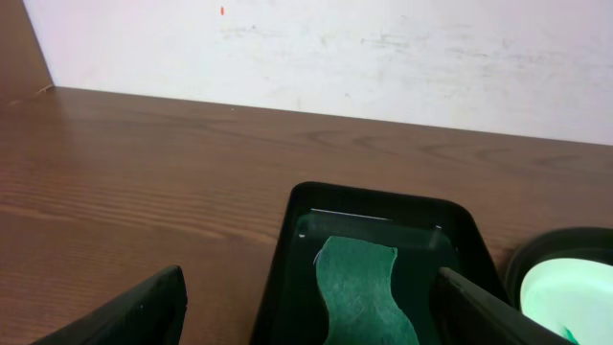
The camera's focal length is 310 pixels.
- distance from camera to the surface at (137, 63): 59.1 centimeters
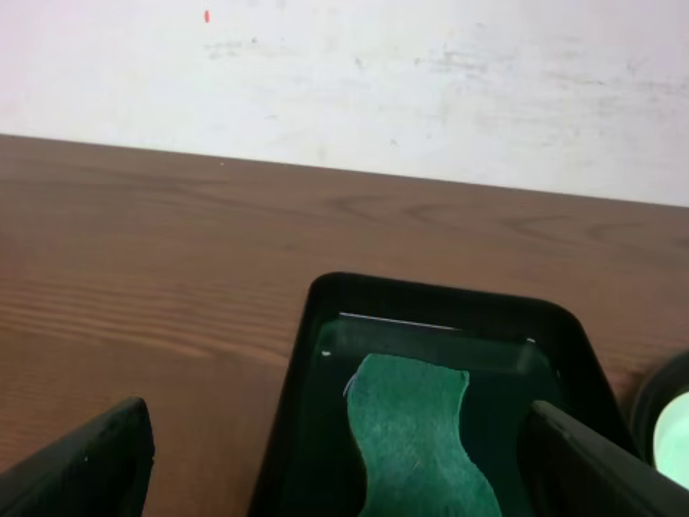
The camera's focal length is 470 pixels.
- distance from camera to the surface at (323, 287): 34.3 centimeters
